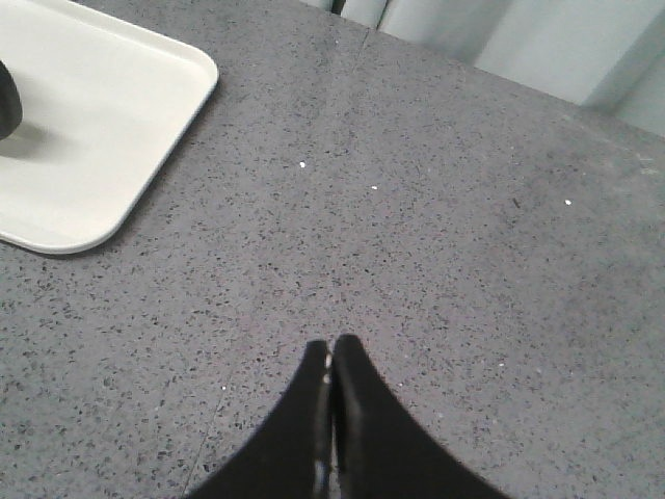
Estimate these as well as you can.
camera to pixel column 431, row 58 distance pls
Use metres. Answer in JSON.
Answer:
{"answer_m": 0.536}
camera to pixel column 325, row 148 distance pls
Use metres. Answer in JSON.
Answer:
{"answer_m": 0.410}
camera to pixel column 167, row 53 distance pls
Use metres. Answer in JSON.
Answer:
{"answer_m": 0.425}
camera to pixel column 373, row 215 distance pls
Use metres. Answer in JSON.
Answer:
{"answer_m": 0.378}
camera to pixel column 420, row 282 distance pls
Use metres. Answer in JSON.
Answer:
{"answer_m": 0.350}
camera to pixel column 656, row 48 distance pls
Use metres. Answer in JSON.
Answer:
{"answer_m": 0.513}
